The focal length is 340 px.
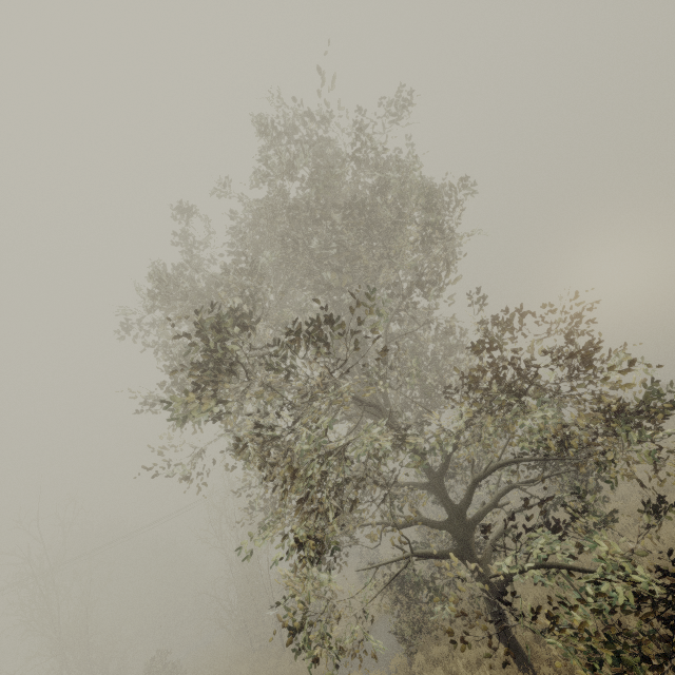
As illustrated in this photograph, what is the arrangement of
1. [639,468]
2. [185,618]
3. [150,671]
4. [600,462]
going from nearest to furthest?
[600,462] → [639,468] → [150,671] → [185,618]

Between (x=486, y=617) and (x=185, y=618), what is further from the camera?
(x=185, y=618)

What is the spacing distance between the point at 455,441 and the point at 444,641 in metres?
8.84

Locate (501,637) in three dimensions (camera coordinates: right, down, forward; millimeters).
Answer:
(3758, 6876, 7734)

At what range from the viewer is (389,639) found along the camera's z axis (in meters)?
14.3

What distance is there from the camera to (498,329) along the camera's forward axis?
693 cm

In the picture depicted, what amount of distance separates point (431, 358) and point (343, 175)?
7.25 meters

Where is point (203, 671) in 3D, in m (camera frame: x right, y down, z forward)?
(-9.02, 22.39, 22.64)

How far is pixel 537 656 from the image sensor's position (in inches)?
321

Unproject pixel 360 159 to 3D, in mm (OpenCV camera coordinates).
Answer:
(546, -4278, 8125)

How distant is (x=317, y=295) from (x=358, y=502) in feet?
19.3

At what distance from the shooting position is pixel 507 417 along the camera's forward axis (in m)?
7.00

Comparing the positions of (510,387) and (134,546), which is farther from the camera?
(134,546)

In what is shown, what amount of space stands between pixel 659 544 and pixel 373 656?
9.79 meters

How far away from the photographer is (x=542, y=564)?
6590mm

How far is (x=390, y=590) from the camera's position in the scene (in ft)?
37.9

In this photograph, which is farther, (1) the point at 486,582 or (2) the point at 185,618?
(2) the point at 185,618

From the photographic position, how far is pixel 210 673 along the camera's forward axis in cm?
2200

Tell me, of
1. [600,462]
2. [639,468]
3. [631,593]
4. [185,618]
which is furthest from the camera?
[185,618]

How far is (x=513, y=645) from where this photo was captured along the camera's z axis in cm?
761
